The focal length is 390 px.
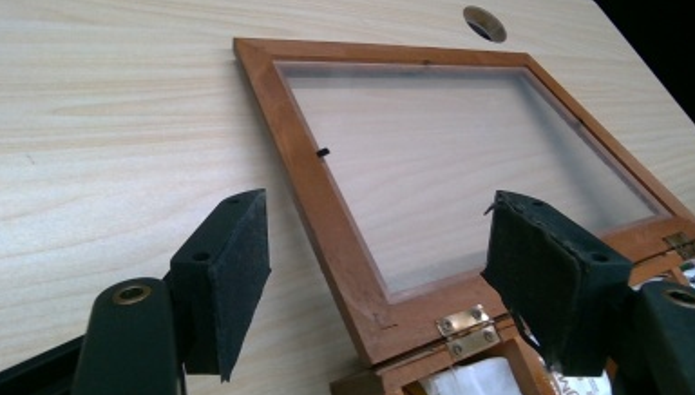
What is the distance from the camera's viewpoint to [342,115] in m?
0.251

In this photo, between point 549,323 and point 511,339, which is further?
point 511,339

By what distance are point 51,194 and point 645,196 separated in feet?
1.120

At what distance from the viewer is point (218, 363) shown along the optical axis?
0.237 ft

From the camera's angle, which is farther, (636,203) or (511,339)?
(636,203)

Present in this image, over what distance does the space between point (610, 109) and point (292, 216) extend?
1.180 ft

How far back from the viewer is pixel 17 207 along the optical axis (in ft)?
0.523

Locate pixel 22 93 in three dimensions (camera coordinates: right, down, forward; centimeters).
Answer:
(-15.2, -4.9, 18.3)

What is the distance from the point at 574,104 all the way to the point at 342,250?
25.5cm

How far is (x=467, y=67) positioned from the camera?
0.313 meters

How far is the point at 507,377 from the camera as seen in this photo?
154 millimetres

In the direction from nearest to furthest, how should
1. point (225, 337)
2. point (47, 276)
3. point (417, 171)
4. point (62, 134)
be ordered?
point (225, 337)
point (47, 276)
point (62, 134)
point (417, 171)

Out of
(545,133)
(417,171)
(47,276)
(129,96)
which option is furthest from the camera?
(545,133)

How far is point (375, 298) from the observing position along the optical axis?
149 millimetres

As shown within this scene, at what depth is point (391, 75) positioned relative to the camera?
0.950ft

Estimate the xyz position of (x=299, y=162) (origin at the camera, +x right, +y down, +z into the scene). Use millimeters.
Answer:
(-22, -16, 183)

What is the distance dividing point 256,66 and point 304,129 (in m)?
0.051

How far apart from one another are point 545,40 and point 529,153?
18.1cm

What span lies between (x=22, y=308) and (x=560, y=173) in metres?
0.337

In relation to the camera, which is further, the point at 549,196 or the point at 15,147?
the point at 549,196

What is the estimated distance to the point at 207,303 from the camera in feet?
0.228

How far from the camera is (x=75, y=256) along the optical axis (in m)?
0.159

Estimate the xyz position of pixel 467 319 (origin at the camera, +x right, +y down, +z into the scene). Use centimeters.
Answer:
(4.7, 4.8, 15.4)
